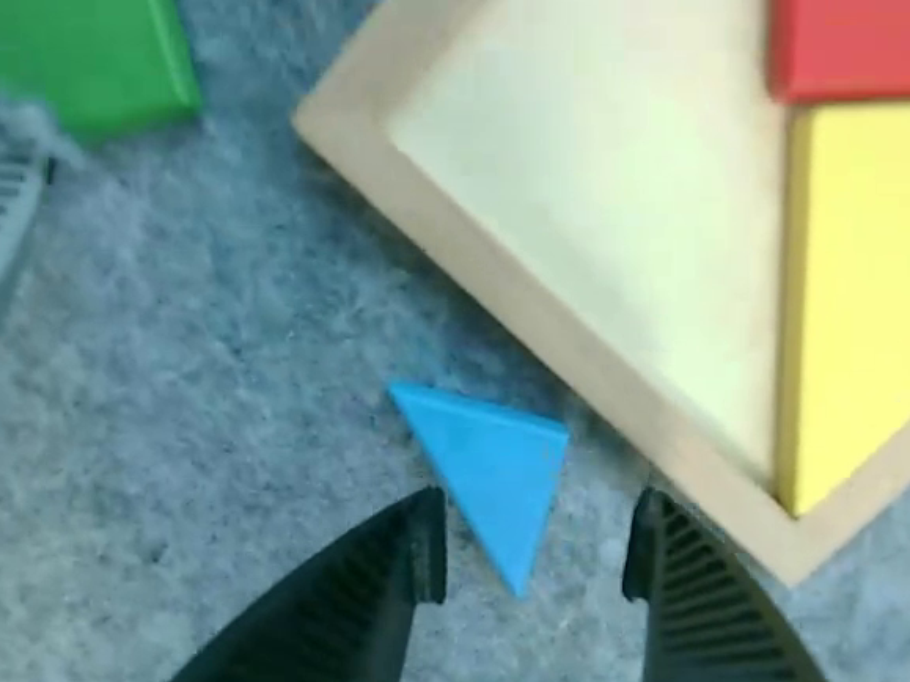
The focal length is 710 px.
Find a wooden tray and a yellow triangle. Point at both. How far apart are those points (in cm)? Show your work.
Wooden tray: at (579, 156), depth ~ 12.4 cm
Yellow triangle: at (879, 302), depth ~ 11.8 cm
Offset in the image plane ~ 5.6 cm
Depth offset = 12.4 - 11.8 = 0.6 cm
Straight-line distance = sqrt(offset in the image plane**2 + depth offset**2) = sqrt(5.6**2 + 0.6**2) = 5.6 cm
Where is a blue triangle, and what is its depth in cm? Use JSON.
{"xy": [495, 456], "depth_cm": 12.9}
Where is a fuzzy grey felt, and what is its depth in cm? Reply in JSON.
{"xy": [184, 423], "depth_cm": 14.0}
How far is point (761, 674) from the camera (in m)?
0.083
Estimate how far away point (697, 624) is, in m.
0.092
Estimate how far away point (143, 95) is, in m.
0.120
